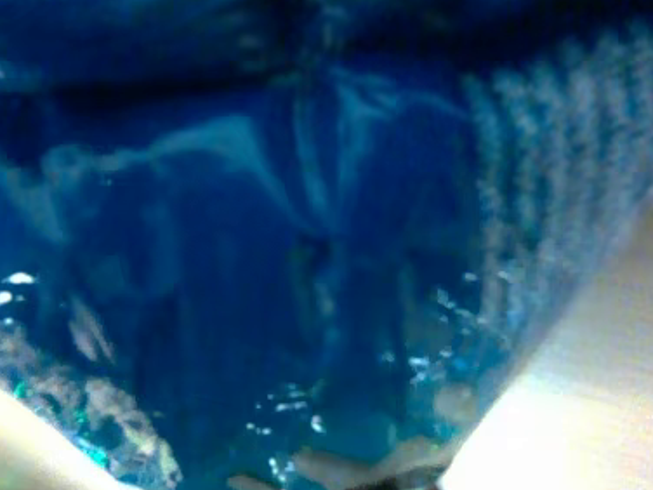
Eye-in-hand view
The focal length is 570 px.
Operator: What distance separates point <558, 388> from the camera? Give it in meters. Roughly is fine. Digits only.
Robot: 0.08
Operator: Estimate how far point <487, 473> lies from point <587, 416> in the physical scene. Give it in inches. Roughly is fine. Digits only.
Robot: 1
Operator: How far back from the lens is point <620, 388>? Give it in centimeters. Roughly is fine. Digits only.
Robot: 8
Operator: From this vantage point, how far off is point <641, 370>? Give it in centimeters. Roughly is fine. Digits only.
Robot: 8
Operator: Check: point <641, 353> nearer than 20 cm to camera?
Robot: Yes.
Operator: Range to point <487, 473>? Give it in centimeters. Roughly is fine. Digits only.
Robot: 10
